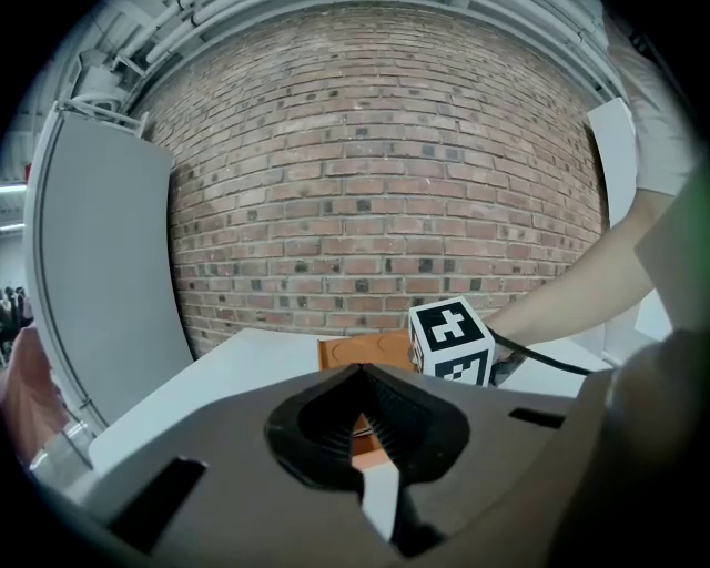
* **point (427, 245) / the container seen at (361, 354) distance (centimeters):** 35.8
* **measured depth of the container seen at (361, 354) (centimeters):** 33.3
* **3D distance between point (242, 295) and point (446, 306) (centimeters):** 64.3
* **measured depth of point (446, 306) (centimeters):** 16.3
